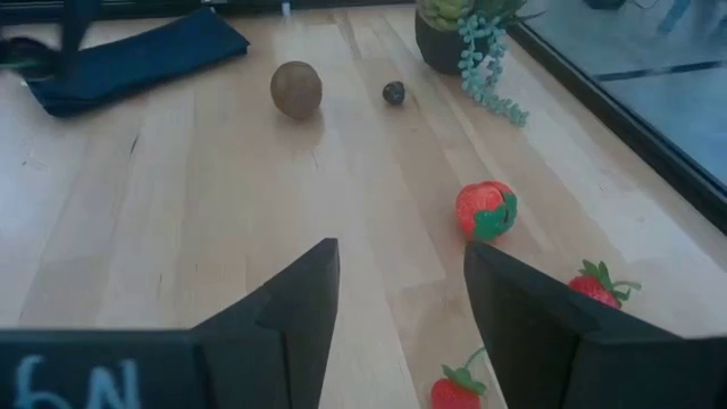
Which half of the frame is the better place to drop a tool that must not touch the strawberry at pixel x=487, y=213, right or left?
left
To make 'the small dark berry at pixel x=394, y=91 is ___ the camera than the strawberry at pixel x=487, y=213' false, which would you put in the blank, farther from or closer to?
closer to
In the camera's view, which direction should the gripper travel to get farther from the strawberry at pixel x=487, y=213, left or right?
left
